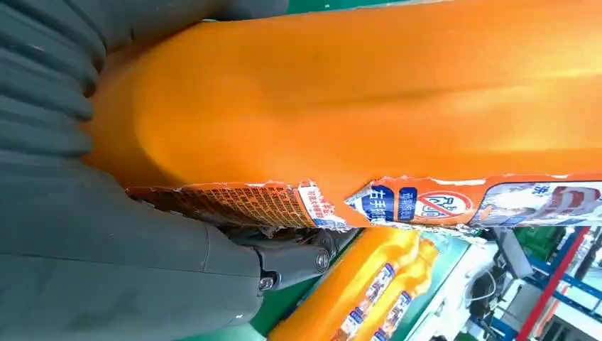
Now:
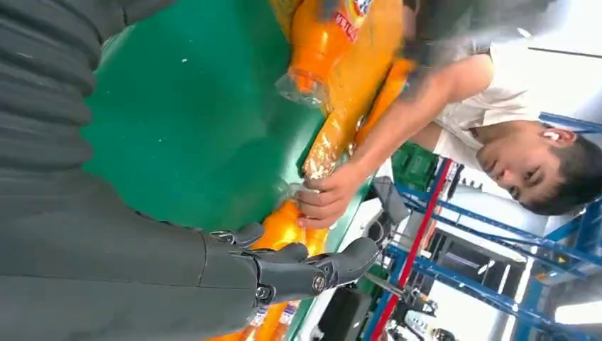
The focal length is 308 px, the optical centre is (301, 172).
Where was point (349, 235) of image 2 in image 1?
[452, 279]
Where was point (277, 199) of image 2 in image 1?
hidden
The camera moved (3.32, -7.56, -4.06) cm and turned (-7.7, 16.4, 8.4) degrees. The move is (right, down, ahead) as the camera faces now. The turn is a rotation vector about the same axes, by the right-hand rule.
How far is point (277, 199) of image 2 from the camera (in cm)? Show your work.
Match in image 1: hidden, so can't triangulate
Depth by eye ~ 52.3 cm
